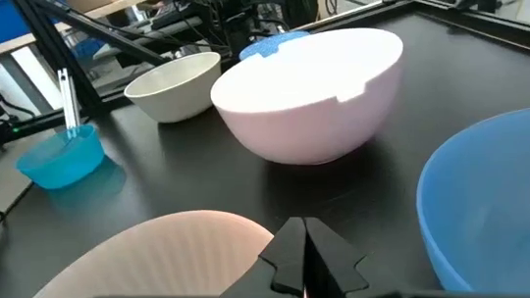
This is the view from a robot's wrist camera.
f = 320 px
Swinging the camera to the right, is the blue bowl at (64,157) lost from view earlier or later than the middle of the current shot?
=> Earlier.
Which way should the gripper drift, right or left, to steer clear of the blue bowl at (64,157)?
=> Right.
